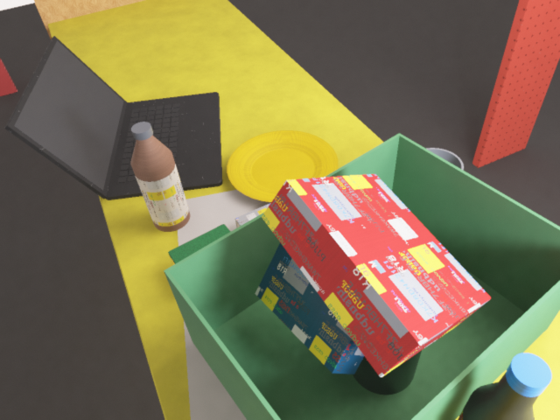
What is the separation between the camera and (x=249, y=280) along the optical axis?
0.667 meters

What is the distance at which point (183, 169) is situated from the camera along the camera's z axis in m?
0.934

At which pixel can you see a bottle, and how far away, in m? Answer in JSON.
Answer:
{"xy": [158, 180], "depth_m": 0.745}

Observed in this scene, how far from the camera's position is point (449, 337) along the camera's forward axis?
2.124ft

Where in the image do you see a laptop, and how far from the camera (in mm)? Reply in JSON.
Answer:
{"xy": [103, 122], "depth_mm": 1002}

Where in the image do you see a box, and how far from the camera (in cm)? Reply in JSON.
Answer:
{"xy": [373, 264], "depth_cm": 44.9}

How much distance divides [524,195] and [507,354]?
179.7cm

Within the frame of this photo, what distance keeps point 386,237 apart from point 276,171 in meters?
0.449

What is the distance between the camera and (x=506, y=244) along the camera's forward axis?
2.077 feet

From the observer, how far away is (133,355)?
5.530 feet

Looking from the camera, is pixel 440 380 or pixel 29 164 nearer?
pixel 440 380

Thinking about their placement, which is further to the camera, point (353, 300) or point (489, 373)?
point (489, 373)

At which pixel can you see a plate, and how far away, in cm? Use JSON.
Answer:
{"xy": [279, 162], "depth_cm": 93.7}

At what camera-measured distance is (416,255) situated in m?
0.506

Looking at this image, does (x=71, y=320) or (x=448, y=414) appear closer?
(x=448, y=414)

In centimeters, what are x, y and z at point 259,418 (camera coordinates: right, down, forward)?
(-2.2, 22.2, 49.7)

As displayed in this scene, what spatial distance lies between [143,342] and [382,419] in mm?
347

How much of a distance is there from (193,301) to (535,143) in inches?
89.67

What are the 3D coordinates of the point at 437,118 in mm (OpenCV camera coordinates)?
(866, -501, 2561)

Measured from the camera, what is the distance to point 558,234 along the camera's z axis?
0.558 m

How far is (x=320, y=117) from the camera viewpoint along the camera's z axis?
41.19 inches
